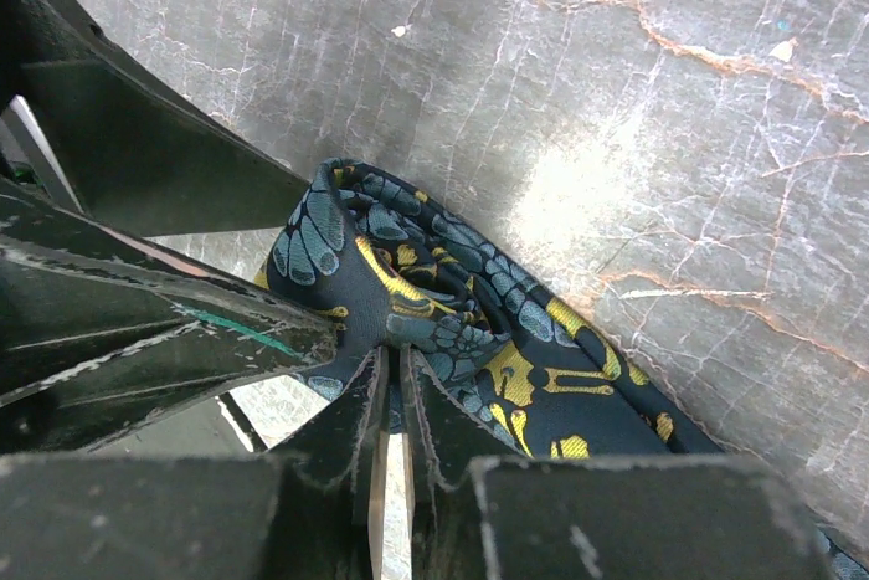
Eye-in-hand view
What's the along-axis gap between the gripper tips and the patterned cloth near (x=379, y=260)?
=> 10 mm
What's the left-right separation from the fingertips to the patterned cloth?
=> left by 4 mm
